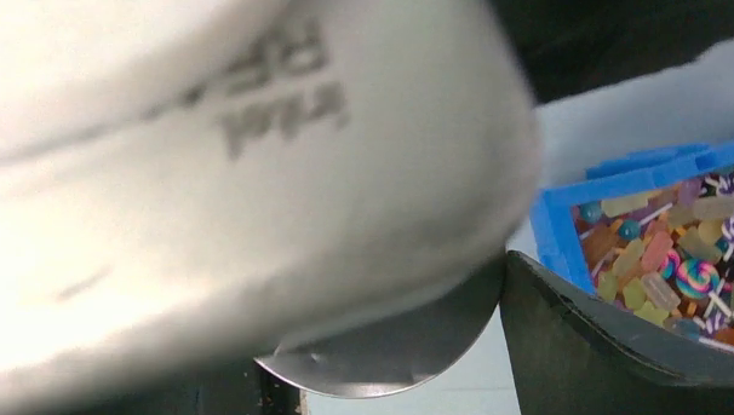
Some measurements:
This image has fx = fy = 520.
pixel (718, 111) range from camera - 39.2 cm.
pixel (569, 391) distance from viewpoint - 9.7 cm.
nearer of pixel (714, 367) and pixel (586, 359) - Pixel (714, 367).
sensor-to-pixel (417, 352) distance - 14.1 cm.
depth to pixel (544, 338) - 10.9 cm.
